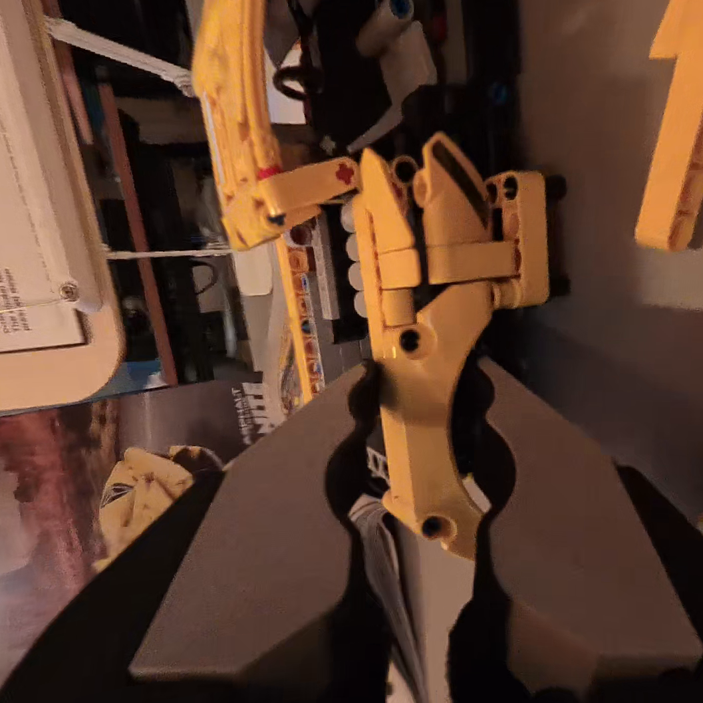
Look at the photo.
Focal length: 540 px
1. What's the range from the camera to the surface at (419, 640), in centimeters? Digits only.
28
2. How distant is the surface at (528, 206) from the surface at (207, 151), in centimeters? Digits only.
200
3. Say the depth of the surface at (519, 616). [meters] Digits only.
0.06
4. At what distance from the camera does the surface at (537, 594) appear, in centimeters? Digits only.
7
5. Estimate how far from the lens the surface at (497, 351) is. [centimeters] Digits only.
16
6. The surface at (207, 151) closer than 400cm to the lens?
Yes
